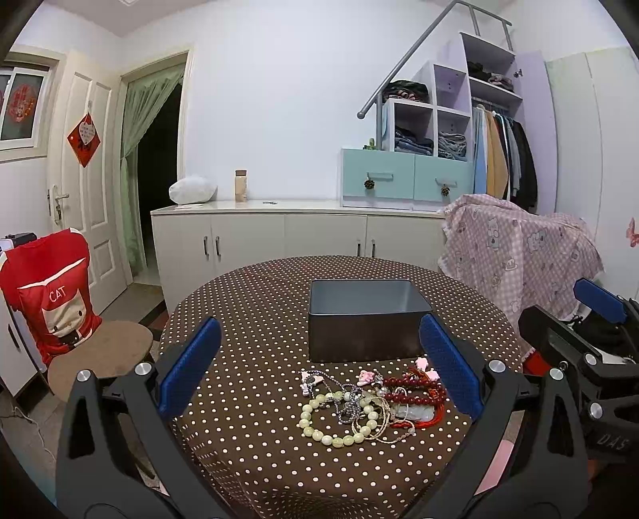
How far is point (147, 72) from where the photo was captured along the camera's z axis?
1.35 meters

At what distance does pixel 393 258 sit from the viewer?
1.16 m

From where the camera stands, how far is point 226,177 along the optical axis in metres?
1.52

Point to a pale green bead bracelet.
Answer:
(320, 419)

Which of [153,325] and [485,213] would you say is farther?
[153,325]

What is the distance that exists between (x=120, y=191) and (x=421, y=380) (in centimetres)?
251.9

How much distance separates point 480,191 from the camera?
3.560 feet

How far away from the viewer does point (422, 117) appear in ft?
3.91

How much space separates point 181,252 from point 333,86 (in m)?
1.35

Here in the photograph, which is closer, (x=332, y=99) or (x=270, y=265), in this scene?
(x=270, y=265)

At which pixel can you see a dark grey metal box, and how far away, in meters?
[368, 331], 0.251 meters

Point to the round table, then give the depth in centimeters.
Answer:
[248,319], 34.2 centimeters

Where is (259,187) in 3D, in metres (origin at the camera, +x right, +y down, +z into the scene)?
(-0.398, -0.387, 1.531)

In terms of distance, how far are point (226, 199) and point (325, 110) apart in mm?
873

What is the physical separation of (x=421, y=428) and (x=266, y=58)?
1889 millimetres

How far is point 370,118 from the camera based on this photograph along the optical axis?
1.40 metres

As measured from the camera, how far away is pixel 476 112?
1.04 meters

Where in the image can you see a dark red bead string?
(415,393)

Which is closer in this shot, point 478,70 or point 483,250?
point 483,250

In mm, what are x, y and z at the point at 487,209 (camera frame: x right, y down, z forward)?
(718, -162, 887)

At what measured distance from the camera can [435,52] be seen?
1206 millimetres
